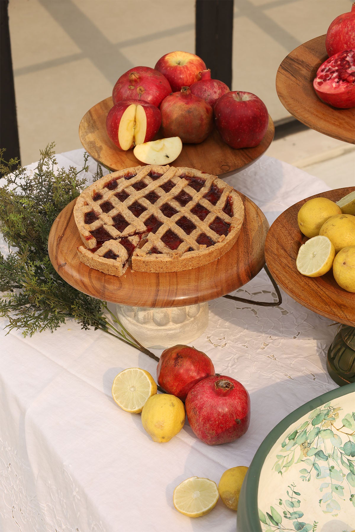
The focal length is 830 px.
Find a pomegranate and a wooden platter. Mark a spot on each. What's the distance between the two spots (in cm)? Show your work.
Pomegranate: pixel (218, 409), depth ≈ 101.5 cm
Wooden platter: pixel (161, 283), depth ≈ 107.9 cm
Difference in the image plane ≈ 16.8 cm
Depth difference = 107.9 − 101.5 = 6.4 cm
Distance = √(difference in the image plane² + depth difference²) = √(16.8² + 6.4²) = 18.0 cm
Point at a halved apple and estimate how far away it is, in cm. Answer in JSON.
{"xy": [132, 123], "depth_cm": 128.7}
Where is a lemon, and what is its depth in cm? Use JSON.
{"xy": [163, 417], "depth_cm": 102.6}
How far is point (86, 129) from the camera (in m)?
1.379
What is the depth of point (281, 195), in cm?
151.3
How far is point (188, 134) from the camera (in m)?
1.306
